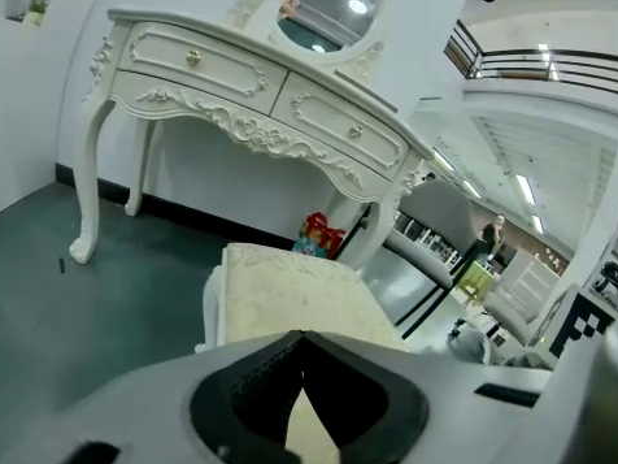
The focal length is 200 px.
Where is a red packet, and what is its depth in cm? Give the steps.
Pixel: (323, 238)
Edges: (300, 228), (339, 245)
Size in pixels = √((339 - 300)² + (245 - 228)²) = 43 px
True size ≈ 19.8 cm
Distance = focal length × true size / size in pixels = 200 × 19.8 / 43 = 92.1 cm
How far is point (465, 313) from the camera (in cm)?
186.2
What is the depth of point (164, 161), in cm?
76.4
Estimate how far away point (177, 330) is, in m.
0.51
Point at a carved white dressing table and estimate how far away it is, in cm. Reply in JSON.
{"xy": [261, 102], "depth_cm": 39.7}
